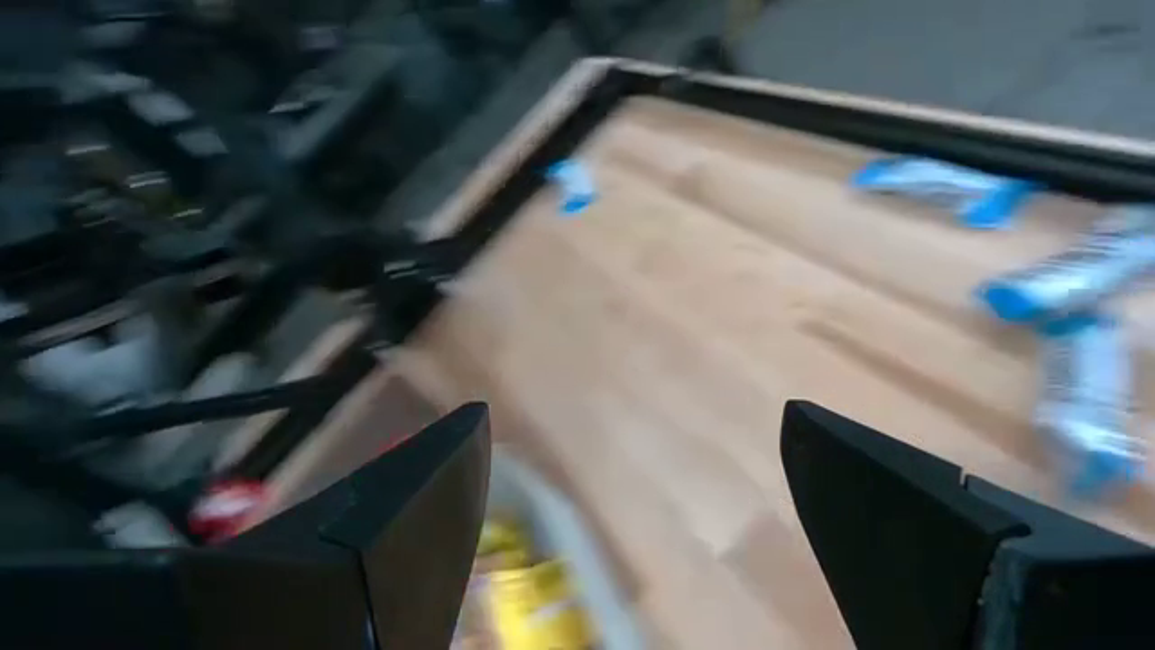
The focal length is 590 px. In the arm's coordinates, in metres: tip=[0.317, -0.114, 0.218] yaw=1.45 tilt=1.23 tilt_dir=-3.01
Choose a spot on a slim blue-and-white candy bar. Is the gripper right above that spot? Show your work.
Slim blue-and-white candy bar: at (1080, 277)
Spot straight below the gripper: below the picture
Gap right in the picture ≈ 0.132 m
Gap up in the picture ≈ 0.150 m
Picture right, in the arm's axes = (cos(yaw), sin(yaw)) = (cos(1.45), sin(1.45)) = (0.121, 0.993)
Picture up, in the arm's axes = (-sin(yaw), cos(yaw)) = (-0.993, 0.121)
Move = gap right × picture right + gap up × picture up = 0.132 × (0.121, 0.993) + 0.150 × (-0.993, 0.121) = (-0.133, 0.149) m
New position = tip + move = (0.317, -0.114) + (-0.133, 0.149) = (0.184, 0.035) m
Length of the move = √((-0.133)² + 0.149²) = 0.200 m
Lined up (within 0.02 m)? 0.200 ≥ 0.02, so no
